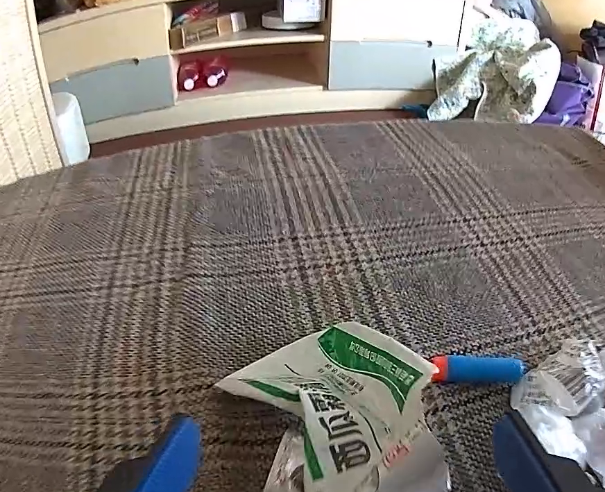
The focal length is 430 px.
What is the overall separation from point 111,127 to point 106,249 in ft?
3.962

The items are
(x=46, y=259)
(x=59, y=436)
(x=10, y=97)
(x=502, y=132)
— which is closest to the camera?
(x=59, y=436)

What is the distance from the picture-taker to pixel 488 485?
0.147 meters

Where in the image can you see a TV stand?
[245, 44]

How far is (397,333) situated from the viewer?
0.697 feet

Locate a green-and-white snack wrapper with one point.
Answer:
[349,412]

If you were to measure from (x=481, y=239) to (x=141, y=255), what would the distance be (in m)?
0.226

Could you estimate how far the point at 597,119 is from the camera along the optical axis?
4.276 feet

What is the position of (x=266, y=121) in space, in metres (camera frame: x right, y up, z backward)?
(-0.124, 0.418, -1.395)

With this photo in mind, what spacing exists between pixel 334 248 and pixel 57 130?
90.7 cm

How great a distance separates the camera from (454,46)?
1.324 meters

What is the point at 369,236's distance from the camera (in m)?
0.275

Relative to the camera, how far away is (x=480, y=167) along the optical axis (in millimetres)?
353

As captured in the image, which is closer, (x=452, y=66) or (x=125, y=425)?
(x=125, y=425)

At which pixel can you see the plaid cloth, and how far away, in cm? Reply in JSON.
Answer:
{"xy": [141, 287], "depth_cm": 24.3}

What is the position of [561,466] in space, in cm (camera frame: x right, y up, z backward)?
(5.6, -4.7, -7.1)

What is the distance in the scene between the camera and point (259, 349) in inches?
8.15

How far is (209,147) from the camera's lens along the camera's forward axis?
0.377 m

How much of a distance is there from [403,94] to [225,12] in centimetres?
68.2

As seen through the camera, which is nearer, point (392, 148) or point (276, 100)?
point (392, 148)
